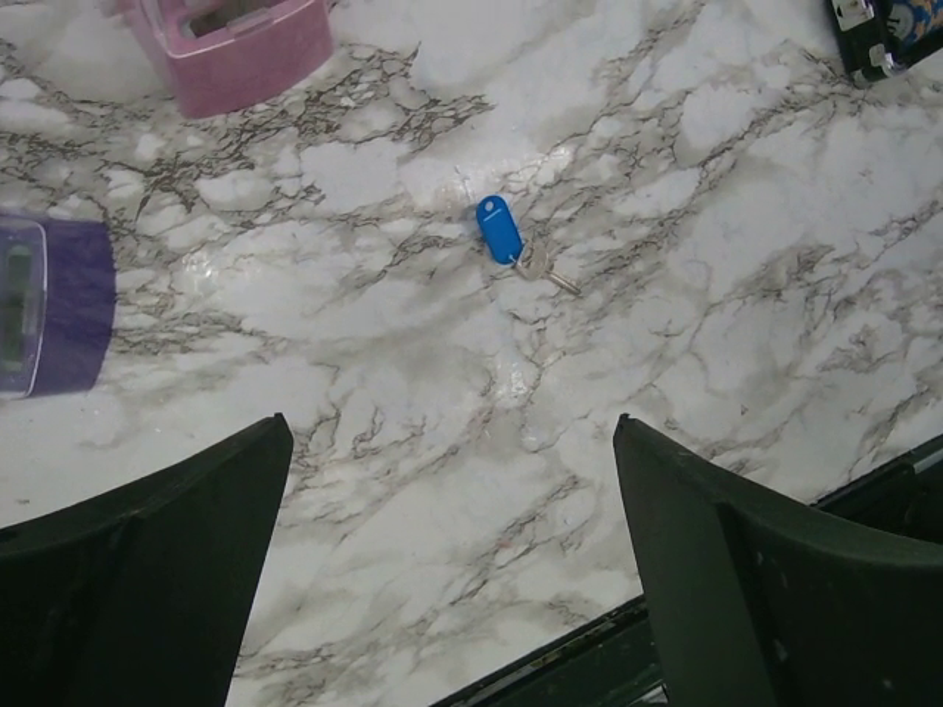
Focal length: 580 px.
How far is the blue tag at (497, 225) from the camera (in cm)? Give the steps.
True size ≈ 4.6 cm
Endpoints: (486, 199), (513, 263)
Size in pixels = √((513 − 486)² + (263 − 199)²) = 69 px
Distance = focal length × true size / size in pixels = 580 × 4.6 / 69 = 38.7 cm
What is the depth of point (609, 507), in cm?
43.4
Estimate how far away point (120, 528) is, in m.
0.080
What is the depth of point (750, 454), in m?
0.471
